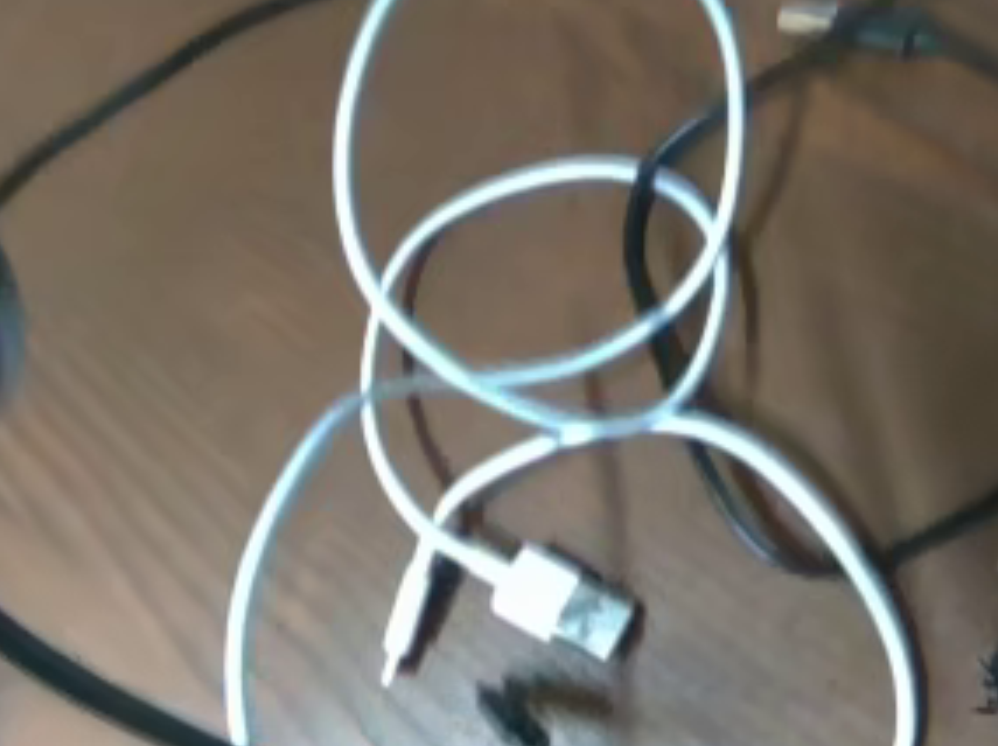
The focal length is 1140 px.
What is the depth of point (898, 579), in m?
0.21
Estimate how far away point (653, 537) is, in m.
0.23
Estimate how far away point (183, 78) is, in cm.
33.6
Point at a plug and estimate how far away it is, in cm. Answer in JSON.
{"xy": [558, 600], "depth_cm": 23.4}
